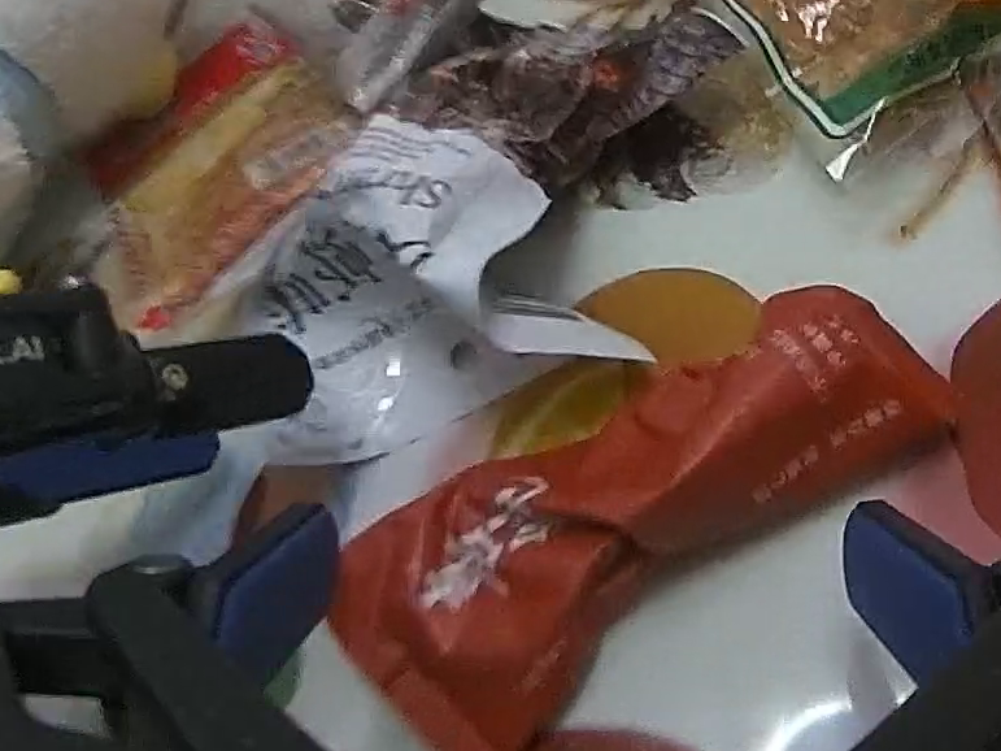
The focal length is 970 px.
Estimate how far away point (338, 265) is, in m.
0.25
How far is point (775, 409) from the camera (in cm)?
18.7
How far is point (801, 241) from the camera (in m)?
0.24
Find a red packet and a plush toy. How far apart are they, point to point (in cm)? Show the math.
Red packet: at (479, 599), depth ≈ 18.7 cm
Plush toy: at (39, 31), depth ≈ 28.6 cm
Offset across the image ≈ 22.6 cm
Depth offset = 28.6 − 18.7 = 9.9 cm
Straight-line distance = √(offset across the image² + depth offset²) = √(22.6² + 9.9²) = 24.7 cm
